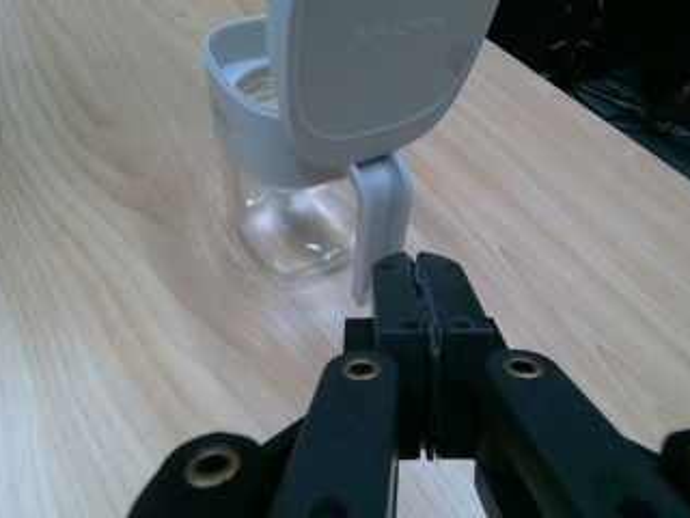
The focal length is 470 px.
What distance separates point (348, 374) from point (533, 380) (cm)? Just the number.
2.7

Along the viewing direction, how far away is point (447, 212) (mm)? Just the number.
295

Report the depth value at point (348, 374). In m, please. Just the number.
0.069

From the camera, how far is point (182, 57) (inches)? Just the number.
14.8

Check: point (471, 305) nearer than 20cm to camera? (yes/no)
Yes

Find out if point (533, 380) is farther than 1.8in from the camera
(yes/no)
Yes

